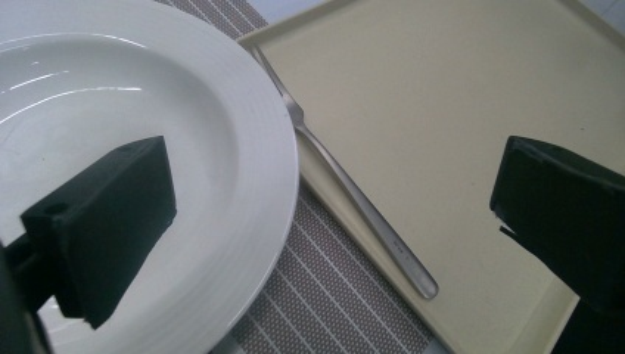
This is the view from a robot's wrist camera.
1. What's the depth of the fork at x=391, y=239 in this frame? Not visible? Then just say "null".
It's 19.0 centimetres away.
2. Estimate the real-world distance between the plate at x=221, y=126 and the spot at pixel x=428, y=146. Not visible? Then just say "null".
14.2 centimetres or so.
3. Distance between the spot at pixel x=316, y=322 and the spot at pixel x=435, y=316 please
6.9 centimetres or so.
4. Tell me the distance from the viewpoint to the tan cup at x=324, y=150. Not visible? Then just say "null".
null
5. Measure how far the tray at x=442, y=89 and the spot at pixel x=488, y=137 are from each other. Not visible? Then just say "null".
Just about 5.2 centimetres.
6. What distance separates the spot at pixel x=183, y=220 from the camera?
That's 16.7 centimetres.
